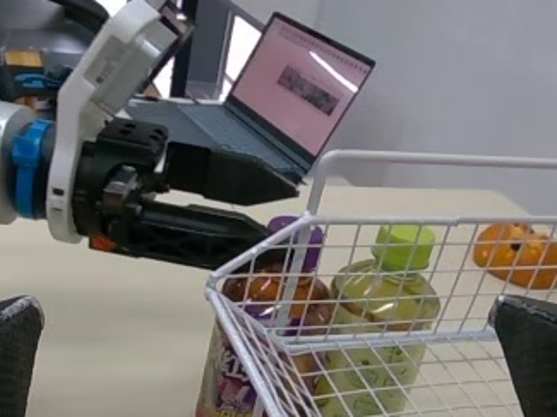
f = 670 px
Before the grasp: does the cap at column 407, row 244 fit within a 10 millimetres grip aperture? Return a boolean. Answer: false
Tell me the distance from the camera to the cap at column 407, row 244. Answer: 320 millimetres
